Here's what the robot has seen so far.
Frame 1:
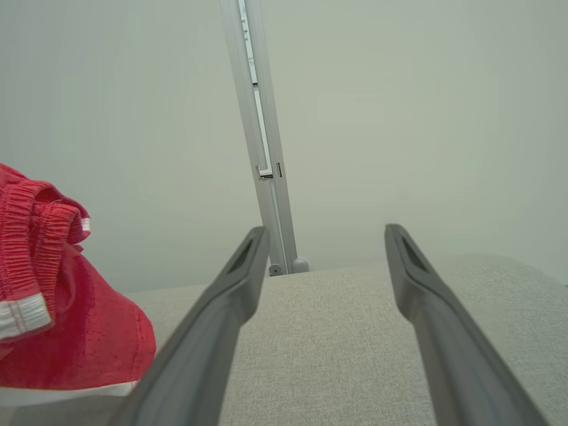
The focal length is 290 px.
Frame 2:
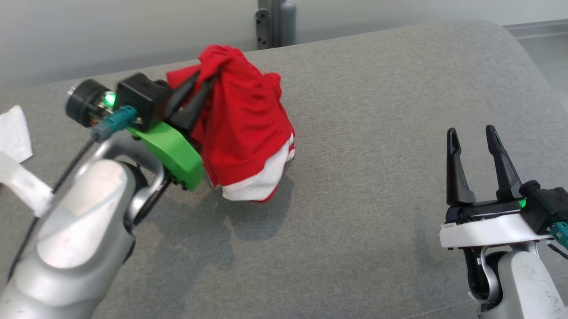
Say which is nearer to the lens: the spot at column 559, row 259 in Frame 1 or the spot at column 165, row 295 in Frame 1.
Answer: the spot at column 165, row 295 in Frame 1
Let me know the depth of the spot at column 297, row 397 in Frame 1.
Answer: roughly 0.259 metres
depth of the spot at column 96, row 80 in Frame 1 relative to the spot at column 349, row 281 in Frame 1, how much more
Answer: roughly 0.248 metres
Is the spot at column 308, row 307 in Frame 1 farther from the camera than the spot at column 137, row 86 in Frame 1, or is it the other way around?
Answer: the spot at column 137, row 86 in Frame 1
